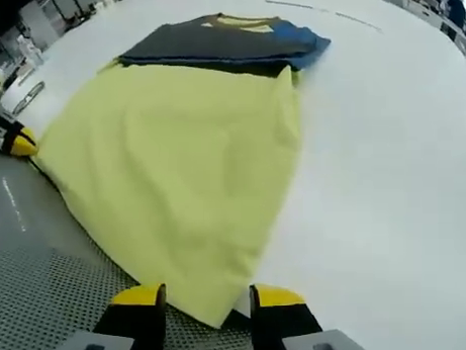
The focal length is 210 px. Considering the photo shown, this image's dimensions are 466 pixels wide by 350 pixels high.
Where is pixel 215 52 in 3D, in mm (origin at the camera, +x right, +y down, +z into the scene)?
(-19, -169, 258)

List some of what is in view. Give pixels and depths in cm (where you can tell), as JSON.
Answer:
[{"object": "yellow-green garment", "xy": [181, 162], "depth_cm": 17.5}, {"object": "white table", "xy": [393, 152]}]

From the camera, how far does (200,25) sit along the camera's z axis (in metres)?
0.334

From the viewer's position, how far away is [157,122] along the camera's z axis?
20.6 cm

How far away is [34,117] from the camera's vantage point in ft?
1.014

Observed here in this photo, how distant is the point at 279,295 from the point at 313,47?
289 millimetres

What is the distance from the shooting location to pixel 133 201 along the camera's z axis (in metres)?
0.162

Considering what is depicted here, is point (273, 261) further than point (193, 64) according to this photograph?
No

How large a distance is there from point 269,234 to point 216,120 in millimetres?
112

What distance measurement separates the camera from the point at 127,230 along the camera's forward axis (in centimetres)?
15.0

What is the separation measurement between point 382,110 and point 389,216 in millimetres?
120

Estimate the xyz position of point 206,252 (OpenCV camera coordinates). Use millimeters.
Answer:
(-17, 51, 134)

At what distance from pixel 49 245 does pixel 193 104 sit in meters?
0.216

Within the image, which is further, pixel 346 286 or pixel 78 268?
pixel 78 268

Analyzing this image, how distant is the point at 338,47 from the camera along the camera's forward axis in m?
0.253

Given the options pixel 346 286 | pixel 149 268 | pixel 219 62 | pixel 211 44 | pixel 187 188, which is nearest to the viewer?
pixel 346 286

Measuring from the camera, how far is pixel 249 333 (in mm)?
107

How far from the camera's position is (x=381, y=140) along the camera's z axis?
165 mm
